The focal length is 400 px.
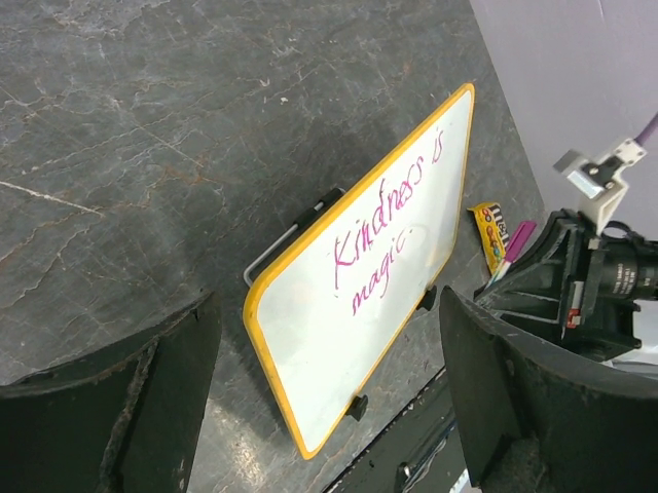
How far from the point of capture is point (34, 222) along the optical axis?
0.261m

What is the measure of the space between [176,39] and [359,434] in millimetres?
401

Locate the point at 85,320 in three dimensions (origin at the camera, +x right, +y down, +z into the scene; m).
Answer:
(-0.168, 0.050, 0.269)

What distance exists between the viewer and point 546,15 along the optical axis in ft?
2.199

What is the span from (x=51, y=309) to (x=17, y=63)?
0.555 ft

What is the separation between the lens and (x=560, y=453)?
71mm

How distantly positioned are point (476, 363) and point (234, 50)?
1.235 feet

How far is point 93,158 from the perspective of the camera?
0.289m

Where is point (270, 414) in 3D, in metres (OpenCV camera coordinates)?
(-0.054, 0.141, 0.339)

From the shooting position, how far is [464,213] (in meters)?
0.575

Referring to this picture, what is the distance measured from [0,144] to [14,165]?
0.015 m

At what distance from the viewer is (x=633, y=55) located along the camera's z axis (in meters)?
0.616

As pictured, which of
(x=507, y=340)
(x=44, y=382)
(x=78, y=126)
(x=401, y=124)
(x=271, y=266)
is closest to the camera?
(x=44, y=382)

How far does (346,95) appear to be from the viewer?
1.536ft

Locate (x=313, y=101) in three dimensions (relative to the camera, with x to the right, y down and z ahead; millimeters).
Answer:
(-24, -158, 433)

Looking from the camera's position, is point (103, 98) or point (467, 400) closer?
point (467, 400)

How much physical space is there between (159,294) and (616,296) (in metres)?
0.395

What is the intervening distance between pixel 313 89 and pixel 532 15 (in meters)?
0.492

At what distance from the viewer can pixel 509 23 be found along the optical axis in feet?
2.322

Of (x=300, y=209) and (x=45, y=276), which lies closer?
(x=45, y=276)

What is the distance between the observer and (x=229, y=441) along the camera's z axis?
12.36 inches

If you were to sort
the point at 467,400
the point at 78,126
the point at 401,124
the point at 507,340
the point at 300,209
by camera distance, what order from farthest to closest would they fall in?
the point at 401,124
the point at 300,209
the point at 78,126
the point at 467,400
the point at 507,340
